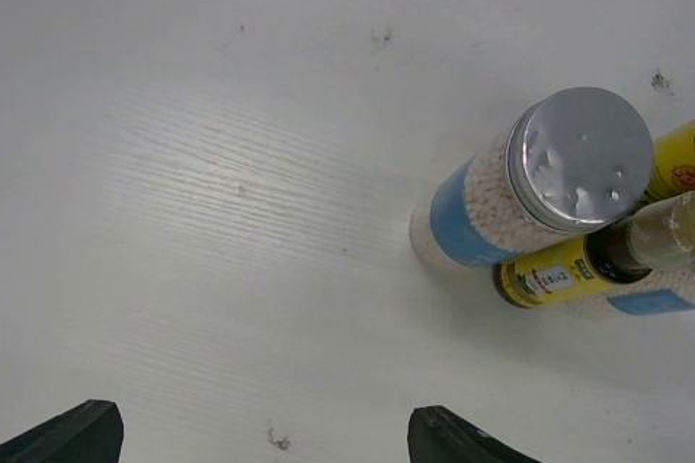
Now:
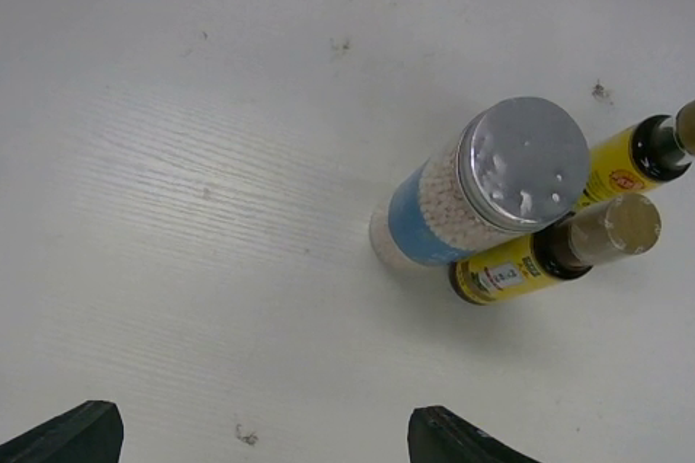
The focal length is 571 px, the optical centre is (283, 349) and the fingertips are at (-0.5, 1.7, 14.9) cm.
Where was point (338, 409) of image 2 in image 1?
[373, 415]
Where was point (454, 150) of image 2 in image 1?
[504, 145]
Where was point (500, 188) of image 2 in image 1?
[553, 186]
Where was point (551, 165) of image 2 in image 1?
[611, 160]
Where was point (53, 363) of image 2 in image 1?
[82, 362]
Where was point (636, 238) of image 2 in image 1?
out of view
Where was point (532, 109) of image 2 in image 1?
[591, 101]
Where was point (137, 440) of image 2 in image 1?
[167, 442]
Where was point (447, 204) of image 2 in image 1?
[494, 203]
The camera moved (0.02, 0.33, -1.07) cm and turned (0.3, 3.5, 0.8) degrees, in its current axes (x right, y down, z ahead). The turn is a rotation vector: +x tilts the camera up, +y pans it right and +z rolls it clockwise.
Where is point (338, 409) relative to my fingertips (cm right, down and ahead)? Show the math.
In image 1: (373, 415)
Lens distortion: small
With the camera's turn undone = (373, 415) rotated by (-0.3, -3.5, -0.8) degrees = (339, 416)
Disparity in y = 416 − 409 = 7 px, too small to triangulate
Estimated depth ≈ 37.4 cm
Right of the camera = (x − centre x) × depth ÷ focal length = (338 − 283) × 37.4 ÷ 571 = 3.6 cm
Down from the camera = (y − centre y) × depth ÷ focal length = (409 − 349) × 37.4 ÷ 571 = 3.9 cm
From the fingertips = (right, down, depth) − fingertips = (3.6, 3.9, 37.4) − (-0.5, 1.7, 14.9) = (4.1, 2.2, 22.5) cm
Between the fingers? no
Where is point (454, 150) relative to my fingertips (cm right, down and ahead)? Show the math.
In image 1: (504, 145)
Lens distortion: small
With the camera's turn undone = (504, 145) rotated by (-0.3, -3.5, -0.8) degrees = (462, 150)
Disparity in x = 462 − 454 = 8 px, too small to triangulate
Estimated depth ≈ 25.2 cm
Right of the camera = (x − centre x) × depth ÷ focal length = (454 − 283) × 25.2 ÷ 571 = 7.5 cm
Down from the camera = (y − centre y) × depth ÷ focal length = (150 − 349) × 25.2 ÷ 571 = -8.8 cm
From the fingertips = (right, down, depth) − fingertips = (7.5, -8.8, 25.2) − (-0.5, 1.7, 14.9) = (8.0, -10.5, 10.3) cm
Between the fingers? no
